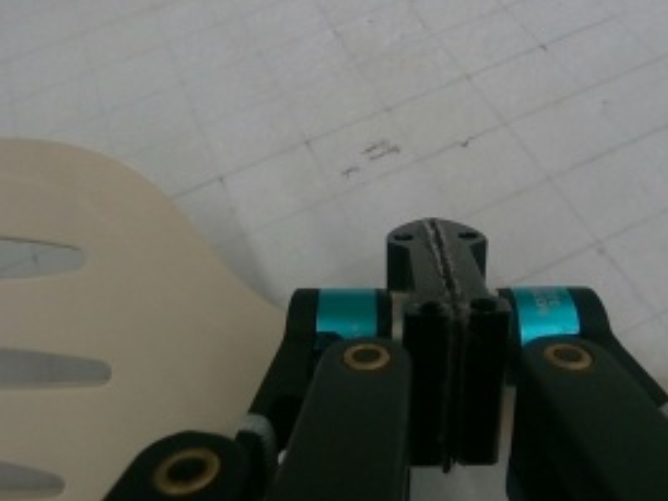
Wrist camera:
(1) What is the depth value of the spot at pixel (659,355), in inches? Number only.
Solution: 4.0
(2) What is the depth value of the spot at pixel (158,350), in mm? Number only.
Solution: 101
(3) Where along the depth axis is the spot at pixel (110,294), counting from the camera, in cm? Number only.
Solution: 10.5
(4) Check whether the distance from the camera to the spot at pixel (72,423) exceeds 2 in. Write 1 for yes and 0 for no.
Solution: 1
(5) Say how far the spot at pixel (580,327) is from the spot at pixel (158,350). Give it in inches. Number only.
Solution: 2.8
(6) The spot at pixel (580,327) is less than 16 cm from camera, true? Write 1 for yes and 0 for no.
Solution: 1
